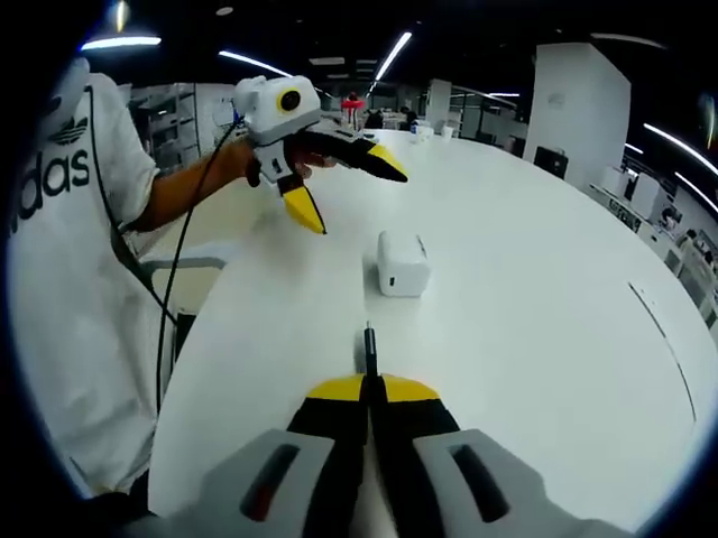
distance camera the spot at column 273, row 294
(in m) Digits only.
0.182
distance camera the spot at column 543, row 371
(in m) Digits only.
0.130
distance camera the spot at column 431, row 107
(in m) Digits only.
6.058
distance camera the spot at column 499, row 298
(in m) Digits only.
0.190
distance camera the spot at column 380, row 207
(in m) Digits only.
0.321
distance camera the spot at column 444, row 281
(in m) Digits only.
0.205
